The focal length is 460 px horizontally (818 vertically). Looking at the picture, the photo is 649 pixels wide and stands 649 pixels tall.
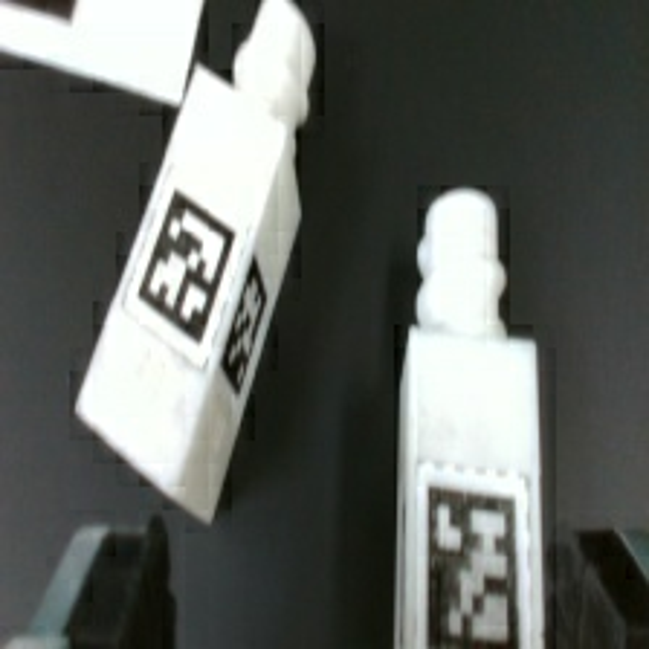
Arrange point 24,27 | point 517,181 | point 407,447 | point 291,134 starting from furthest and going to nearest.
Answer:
point 24,27 > point 517,181 > point 291,134 > point 407,447

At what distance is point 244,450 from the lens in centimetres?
14.2

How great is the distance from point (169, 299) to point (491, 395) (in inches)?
3.26

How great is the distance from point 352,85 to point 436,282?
0.203 ft

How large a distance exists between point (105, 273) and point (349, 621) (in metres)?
0.103

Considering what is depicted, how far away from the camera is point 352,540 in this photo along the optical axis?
0.135 meters

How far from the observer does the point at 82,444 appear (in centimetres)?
14.5

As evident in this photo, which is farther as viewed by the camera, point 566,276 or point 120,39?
point 120,39

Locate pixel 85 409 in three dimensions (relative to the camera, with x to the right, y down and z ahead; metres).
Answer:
(-0.061, 0.013, 0.115)

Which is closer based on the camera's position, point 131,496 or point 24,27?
point 131,496

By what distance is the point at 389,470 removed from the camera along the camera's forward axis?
0.138 m

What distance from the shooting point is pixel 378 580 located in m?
0.132

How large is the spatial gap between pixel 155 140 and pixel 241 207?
0.193 ft

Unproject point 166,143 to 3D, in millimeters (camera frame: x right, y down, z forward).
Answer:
(-58, -35, 164)

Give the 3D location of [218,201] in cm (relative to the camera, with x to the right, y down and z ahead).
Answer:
(-3.0, -1.8, 12.5)

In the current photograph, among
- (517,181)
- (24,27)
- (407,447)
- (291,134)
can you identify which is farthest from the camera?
(24,27)

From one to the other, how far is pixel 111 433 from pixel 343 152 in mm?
89

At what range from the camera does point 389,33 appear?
0.551 ft

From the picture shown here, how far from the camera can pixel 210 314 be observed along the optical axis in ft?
0.392

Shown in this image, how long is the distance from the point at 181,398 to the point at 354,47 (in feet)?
0.319

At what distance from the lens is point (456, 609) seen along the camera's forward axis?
102mm

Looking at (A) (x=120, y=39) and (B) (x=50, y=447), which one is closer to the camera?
(B) (x=50, y=447)

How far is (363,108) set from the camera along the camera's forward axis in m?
0.163
